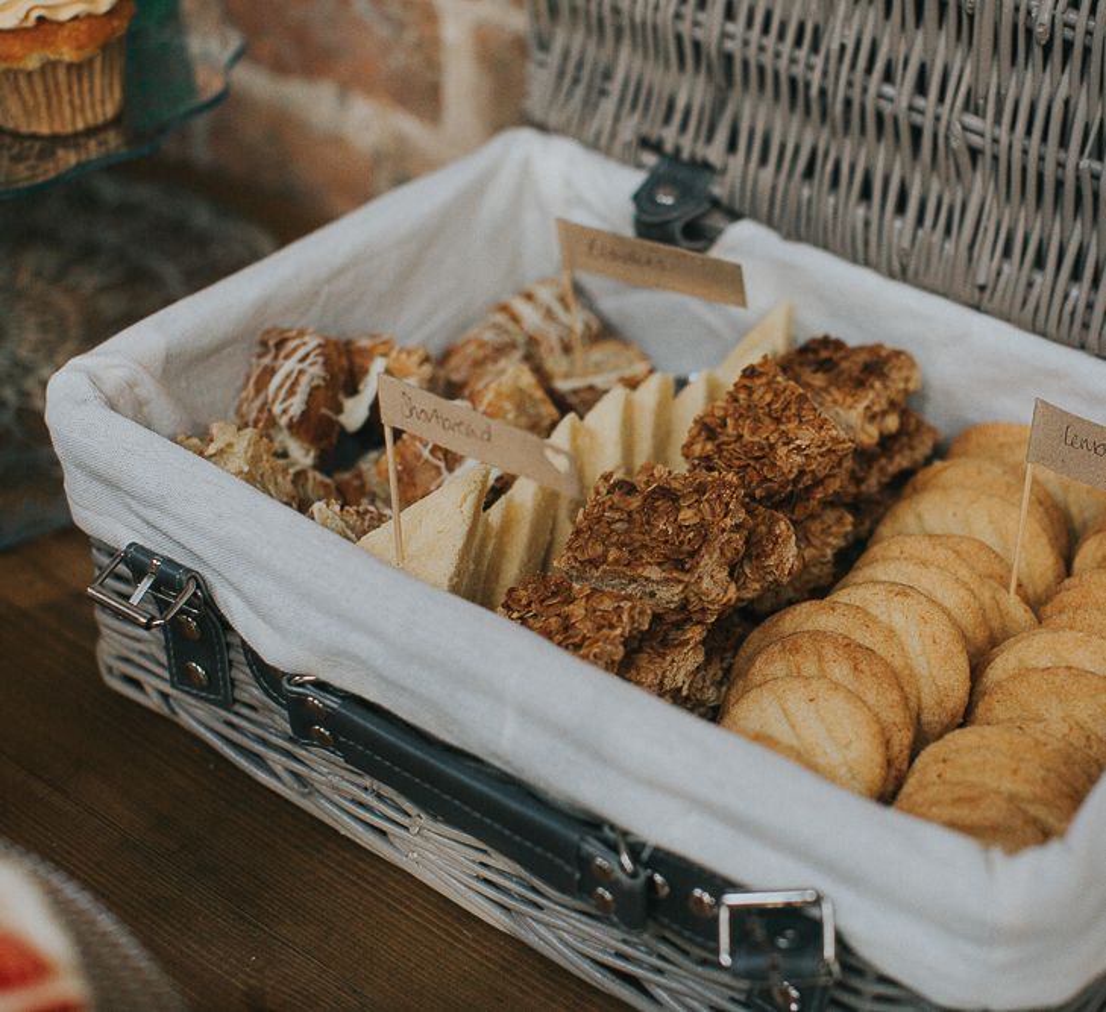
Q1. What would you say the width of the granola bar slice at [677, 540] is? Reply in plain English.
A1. Maybe 4.9cm.

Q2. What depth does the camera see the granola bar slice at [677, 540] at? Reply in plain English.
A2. About 74.4cm from the camera.

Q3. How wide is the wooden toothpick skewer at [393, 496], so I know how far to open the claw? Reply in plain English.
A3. I'd say 0.2cm.

